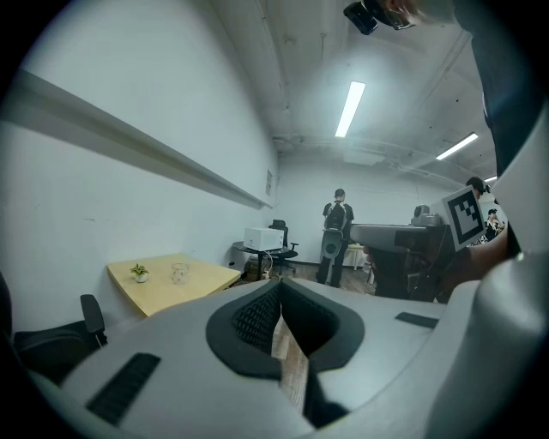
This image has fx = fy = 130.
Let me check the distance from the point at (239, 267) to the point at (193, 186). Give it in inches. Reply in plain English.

The Euclidean distance from the point at (239, 267) to the point at (193, 186) measures 61.8 inches.

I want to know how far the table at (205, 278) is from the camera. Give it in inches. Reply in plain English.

From the viewpoint of this photo, the table at (205, 278) is 25.1 inches away.

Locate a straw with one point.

I can't find the straw in this picture.

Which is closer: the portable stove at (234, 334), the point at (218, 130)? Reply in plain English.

I can't find the portable stove in this picture.

